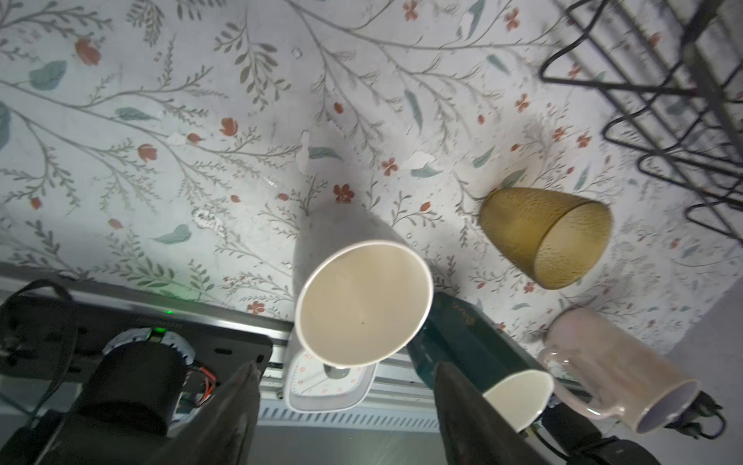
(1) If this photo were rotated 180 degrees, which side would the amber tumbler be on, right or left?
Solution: left
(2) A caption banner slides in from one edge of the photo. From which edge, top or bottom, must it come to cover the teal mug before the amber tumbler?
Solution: bottom
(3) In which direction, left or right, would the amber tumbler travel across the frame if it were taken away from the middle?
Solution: right
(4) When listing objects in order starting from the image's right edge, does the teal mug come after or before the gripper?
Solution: before
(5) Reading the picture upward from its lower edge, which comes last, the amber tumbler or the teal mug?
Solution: the amber tumbler
